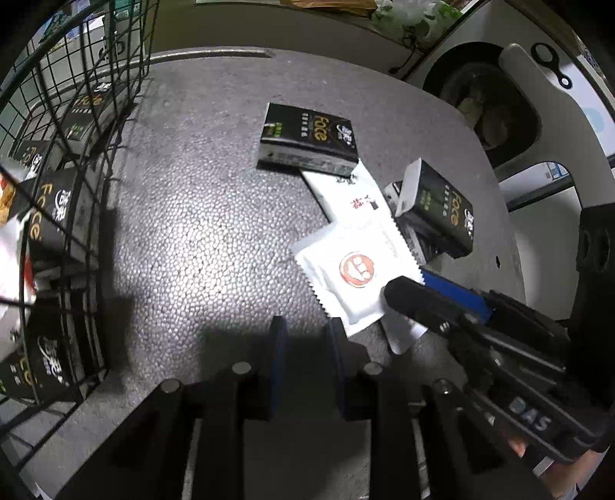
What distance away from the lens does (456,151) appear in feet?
0.766

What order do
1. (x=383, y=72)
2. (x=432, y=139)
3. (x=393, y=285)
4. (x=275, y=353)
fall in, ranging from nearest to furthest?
1. (x=275, y=353)
2. (x=393, y=285)
3. (x=432, y=139)
4. (x=383, y=72)

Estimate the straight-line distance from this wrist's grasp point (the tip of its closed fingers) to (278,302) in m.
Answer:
0.019

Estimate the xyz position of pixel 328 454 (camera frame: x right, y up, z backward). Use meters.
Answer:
(0.016, -0.132, -0.120)

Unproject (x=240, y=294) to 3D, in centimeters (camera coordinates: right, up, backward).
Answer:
(-3.6, -1.9, -12.6)

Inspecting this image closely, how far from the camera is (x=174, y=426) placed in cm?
4.8

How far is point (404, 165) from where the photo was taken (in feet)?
0.618

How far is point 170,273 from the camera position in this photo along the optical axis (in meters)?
0.115

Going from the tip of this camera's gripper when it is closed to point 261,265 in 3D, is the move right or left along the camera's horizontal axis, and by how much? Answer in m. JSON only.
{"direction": "left", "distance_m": 0.025}

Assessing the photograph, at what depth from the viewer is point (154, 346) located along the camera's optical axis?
10.4 cm

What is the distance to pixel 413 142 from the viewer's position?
20.2 cm

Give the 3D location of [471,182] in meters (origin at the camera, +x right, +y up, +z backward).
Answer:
(0.207, 0.097, -0.230)

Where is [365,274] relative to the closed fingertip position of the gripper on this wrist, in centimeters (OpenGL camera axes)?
(3.5, 2.7, -0.6)

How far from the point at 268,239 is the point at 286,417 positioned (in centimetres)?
10.8

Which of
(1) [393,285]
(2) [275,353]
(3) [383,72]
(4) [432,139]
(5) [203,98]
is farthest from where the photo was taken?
(3) [383,72]

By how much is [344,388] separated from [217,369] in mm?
75

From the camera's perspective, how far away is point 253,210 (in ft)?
0.452

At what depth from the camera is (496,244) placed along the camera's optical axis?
0.226 meters

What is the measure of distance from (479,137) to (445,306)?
0.724m

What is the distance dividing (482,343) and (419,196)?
90mm

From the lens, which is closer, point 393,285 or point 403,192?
point 393,285

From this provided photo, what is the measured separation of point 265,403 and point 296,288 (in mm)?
77

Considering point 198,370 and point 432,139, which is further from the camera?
point 432,139

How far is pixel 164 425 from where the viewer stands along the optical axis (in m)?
0.046

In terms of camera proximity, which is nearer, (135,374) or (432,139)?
(135,374)

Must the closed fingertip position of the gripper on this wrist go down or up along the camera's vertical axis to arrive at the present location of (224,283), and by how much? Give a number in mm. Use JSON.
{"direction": "up", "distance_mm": 22}

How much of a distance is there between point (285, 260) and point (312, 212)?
0.121ft
